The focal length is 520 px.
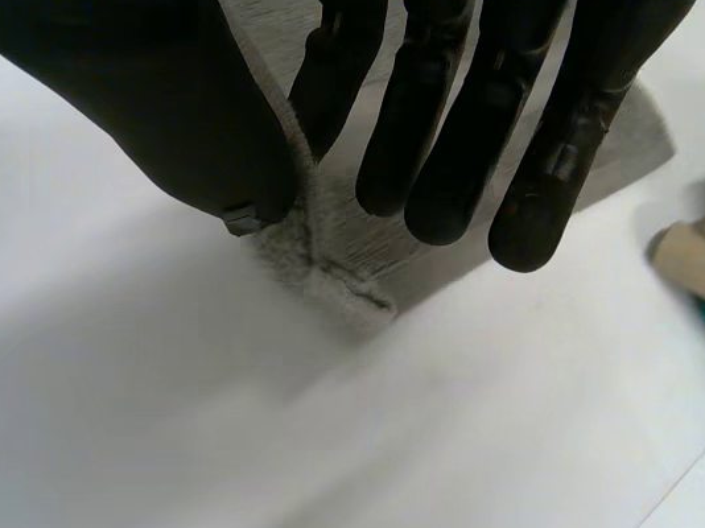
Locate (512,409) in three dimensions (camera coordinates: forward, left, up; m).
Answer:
(0.251, -0.078, -0.071)

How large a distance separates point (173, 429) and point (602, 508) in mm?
211

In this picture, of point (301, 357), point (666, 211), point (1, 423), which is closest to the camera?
point (1, 423)

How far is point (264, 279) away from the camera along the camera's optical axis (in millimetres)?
219

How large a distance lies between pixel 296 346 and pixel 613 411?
0.590 feet

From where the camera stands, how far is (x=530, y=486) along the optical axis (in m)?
0.245

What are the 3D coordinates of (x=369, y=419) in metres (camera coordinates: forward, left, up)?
(0.222, -0.007, -0.066)

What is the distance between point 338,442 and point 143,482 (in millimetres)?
74

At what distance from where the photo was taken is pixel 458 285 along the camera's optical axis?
0.256m

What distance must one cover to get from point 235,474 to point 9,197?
13.1cm

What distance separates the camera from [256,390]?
0.207 metres

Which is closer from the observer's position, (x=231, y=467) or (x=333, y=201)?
(x=231, y=467)

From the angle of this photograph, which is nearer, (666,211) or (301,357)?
(301,357)

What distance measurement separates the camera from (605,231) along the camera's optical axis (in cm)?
31.1

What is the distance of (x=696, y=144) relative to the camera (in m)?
0.381

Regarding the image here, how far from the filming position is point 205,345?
203 millimetres

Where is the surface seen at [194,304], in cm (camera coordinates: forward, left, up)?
(20.5, 6.2, -1.6)

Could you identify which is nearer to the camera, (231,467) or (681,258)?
(231,467)

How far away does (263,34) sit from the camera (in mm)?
247

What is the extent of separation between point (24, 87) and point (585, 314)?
0.287 meters

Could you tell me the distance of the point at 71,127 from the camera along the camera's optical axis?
20.4cm

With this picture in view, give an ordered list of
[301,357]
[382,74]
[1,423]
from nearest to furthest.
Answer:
1. [1,423]
2. [301,357]
3. [382,74]

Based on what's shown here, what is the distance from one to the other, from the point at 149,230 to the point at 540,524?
0.218 m
